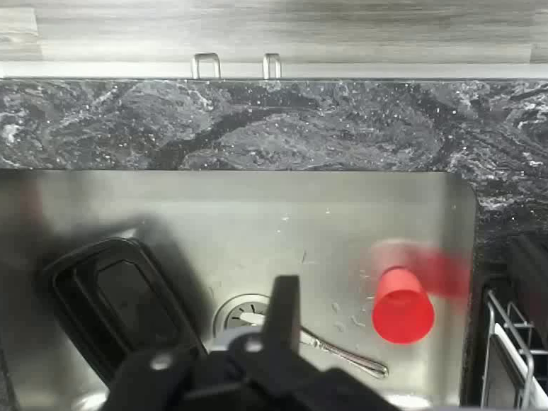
To reach the round metal drain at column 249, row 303, which way would the red cup need to slide across the image, right or left? -> left
Is the red cup narrow enough to fit between the fingers when they open to 0.049 metres? Yes or no? -> no
